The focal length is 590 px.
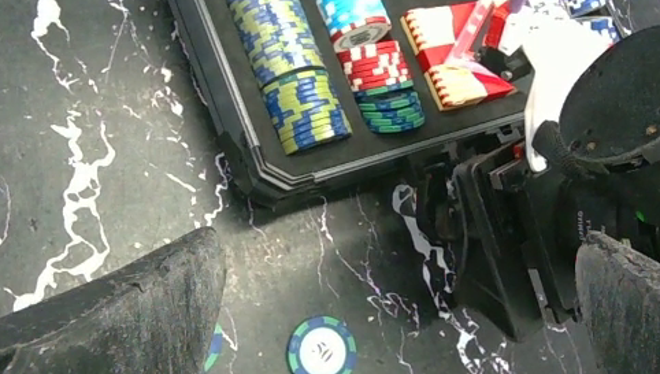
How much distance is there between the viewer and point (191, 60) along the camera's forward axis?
351 millimetres

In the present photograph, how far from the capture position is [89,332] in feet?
0.303

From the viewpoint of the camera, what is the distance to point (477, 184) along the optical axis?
292 millimetres

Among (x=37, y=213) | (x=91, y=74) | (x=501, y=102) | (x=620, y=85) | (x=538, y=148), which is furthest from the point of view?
(x=501, y=102)

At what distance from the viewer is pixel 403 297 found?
367mm

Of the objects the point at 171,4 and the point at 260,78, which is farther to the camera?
the point at 171,4

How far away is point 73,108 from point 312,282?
0.160m

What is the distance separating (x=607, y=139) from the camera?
0.184 m

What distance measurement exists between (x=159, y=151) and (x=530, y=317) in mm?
221

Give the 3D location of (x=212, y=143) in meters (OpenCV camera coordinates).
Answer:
(-0.066, -0.026, 0.354)

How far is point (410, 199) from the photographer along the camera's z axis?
1.281ft

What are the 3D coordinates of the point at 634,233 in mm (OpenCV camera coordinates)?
(130, 20, 237)

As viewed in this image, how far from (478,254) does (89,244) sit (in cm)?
20.3

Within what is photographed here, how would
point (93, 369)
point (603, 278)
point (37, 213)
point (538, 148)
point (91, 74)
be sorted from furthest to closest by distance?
point (91, 74) > point (37, 213) > point (538, 148) > point (603, 278) > point (93, 369)

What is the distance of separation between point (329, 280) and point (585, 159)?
0.639ft

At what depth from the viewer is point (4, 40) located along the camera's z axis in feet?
1.083

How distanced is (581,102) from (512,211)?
98mm

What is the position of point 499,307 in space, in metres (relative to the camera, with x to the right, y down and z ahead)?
(0.094, 0.067, 0.319)

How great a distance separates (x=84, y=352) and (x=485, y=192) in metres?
0.233

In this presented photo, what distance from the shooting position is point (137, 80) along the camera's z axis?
349mm

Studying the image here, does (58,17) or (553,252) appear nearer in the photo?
(553,252)

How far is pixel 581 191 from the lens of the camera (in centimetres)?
26.2

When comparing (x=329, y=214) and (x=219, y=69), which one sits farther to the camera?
(x=329, y=214)
